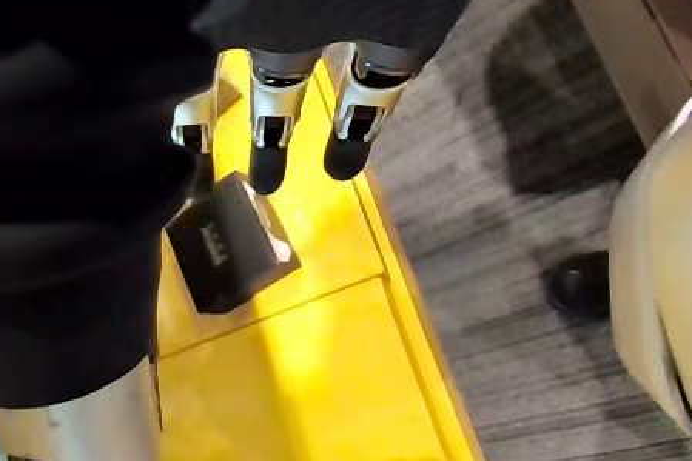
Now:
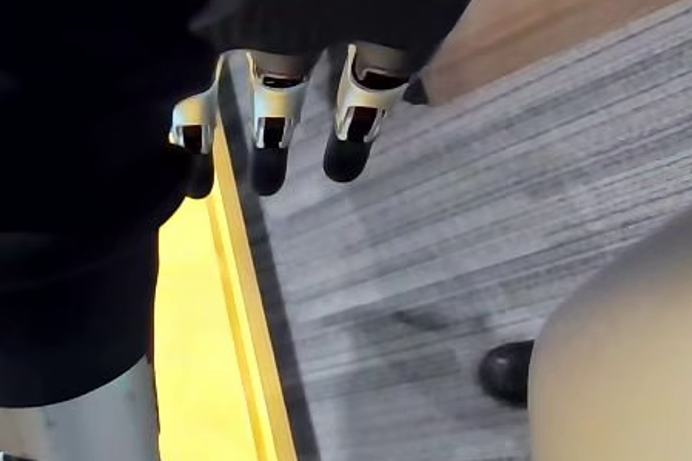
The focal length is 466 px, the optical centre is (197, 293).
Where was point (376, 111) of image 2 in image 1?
on the gripper
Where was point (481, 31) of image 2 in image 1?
out of view
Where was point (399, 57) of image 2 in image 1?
on the gripper
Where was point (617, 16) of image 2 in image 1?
out of view
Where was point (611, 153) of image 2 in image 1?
out of view
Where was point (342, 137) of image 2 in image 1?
on the gripper
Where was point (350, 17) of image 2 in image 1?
on the gripper
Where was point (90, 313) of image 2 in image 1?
on the gripper
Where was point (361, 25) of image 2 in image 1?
on the gripper
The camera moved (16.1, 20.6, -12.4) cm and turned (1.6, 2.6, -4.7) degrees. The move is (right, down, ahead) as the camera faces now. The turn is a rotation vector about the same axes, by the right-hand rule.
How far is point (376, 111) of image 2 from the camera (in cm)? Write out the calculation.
Same point in image 1: it moves with the camera, so can't triangulate
Depth by eye ≈ 15.0 cm
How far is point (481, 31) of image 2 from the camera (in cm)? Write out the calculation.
Same point in image 1: out of view, so can't triangulate
Depth by eye ≈ 46.1 cm
